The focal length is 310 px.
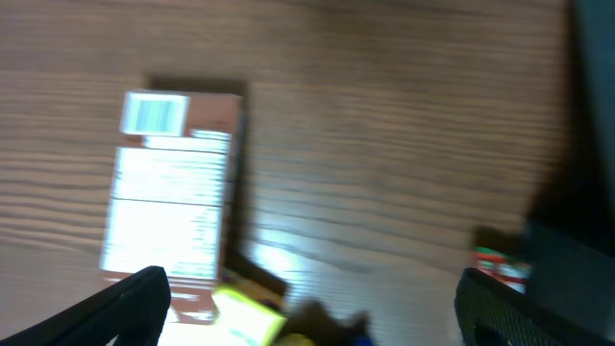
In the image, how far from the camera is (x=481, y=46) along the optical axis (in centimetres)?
21.3

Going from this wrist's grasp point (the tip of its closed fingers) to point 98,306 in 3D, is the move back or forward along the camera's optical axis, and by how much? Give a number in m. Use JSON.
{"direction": "back", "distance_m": 0.028}

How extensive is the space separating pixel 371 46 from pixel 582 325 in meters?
0.214

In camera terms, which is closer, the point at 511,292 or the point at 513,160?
the point at 511,292

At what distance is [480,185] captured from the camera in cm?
22.7

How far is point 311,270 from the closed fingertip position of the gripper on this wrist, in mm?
156

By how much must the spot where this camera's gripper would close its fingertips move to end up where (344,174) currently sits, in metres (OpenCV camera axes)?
(0.027, -0.033, 0.137)

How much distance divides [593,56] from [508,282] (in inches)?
5.97

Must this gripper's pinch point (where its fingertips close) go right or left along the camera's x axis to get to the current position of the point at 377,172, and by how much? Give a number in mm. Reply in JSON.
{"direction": "right", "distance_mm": 50}

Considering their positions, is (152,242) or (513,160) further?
(513,160)

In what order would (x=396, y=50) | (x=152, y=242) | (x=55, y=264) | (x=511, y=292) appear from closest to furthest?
1. (x=511, y=292)
2. (x=152, y=242)
3. (x=396, y=50)
4. (x=55, y=264)

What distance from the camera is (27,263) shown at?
0.854 ft

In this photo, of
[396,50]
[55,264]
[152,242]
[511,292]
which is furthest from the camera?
[55,264]

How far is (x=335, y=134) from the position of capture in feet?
0.748

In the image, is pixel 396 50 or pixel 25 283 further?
pixel 25 283

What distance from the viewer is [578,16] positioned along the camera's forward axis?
0.193 metres

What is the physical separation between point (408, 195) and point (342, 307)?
0.339 feet

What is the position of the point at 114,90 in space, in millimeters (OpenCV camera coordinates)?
(-147, -62, 233)

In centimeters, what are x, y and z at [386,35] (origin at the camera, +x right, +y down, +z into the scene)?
(5.3, -9.6, 21.6)

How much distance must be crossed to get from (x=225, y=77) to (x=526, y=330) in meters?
0.220

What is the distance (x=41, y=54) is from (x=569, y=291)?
39.6 centimetres

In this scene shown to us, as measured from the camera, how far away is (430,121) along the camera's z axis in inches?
8.75

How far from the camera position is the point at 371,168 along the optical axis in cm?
23.0

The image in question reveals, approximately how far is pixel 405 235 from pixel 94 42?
0.274 meters

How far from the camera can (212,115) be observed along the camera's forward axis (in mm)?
205

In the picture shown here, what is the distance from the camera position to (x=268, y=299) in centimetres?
23.6

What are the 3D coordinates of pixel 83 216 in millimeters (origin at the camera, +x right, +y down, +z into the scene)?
(-184, 35, 250)
